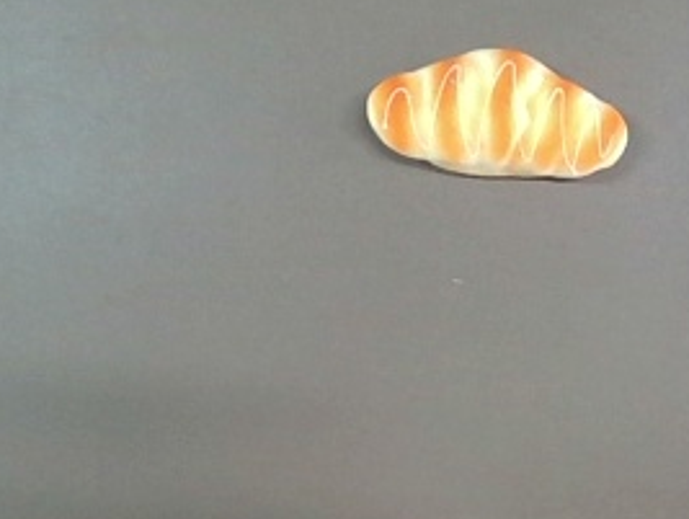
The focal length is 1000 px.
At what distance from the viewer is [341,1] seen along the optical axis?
1.844 ft

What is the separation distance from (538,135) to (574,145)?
2.0cm

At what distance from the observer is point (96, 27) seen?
23.05 inches

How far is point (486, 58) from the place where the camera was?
523 millimetres

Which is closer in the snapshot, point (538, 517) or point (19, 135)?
point (538, 517)

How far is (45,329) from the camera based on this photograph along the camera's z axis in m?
0.589

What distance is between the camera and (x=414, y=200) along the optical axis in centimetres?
55.3

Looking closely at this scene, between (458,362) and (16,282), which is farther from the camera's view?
(16,282)

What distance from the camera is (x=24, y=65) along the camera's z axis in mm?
592

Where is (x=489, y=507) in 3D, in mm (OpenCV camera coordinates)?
(80, 137, 543)

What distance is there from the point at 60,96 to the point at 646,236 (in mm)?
324

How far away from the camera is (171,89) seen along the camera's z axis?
0.578 m

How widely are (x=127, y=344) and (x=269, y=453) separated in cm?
9.8

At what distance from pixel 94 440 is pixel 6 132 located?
172 mm

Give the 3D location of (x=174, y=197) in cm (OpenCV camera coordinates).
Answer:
(-8.9, -3.1, 57.7)

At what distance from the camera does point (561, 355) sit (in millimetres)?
538

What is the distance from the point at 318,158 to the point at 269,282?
7.2 cm

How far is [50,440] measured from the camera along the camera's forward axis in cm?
58.8

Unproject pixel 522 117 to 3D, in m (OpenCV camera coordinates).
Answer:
(0.091, -0.071, 0.513)

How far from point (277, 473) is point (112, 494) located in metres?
0.094
